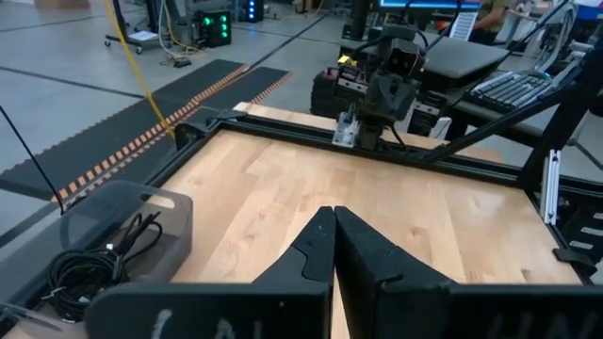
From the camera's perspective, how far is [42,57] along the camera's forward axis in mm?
3394

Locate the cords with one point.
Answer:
(89, 264)

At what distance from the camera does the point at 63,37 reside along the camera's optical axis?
4095 mm

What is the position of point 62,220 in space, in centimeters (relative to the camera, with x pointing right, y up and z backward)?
(-29.7, -6.0, -37.1)

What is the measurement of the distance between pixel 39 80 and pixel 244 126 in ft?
10.895

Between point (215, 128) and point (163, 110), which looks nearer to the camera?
point (215, 128)

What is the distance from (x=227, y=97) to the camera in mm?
3051

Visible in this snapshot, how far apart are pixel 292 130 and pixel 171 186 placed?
1.081ft

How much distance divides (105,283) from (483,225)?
607 millimetres

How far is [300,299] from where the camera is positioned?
3.4 cm

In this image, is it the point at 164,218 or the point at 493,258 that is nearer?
the point at 164,218

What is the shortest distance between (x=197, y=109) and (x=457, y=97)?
2352 mm

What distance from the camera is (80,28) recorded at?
14.576 ft

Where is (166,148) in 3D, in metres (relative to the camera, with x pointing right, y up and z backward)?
(-0.990, 0.174, -2.193)

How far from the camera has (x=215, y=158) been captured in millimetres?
652

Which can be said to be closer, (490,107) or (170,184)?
(170,184)

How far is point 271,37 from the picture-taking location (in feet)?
17.399

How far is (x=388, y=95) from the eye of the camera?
1.532 feet
